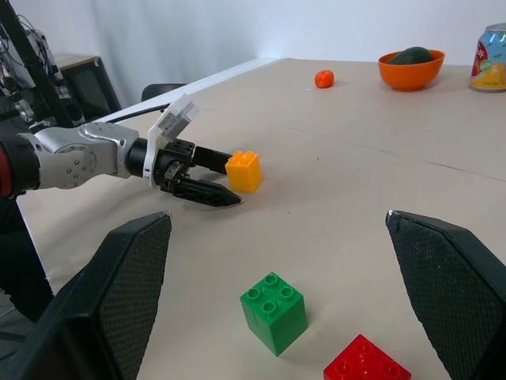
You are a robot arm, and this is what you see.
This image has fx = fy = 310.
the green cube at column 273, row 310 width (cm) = 5
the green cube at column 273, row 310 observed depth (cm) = 19
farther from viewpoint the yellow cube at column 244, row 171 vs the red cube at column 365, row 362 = yellow cube
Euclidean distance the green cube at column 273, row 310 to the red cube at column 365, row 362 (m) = 0.06
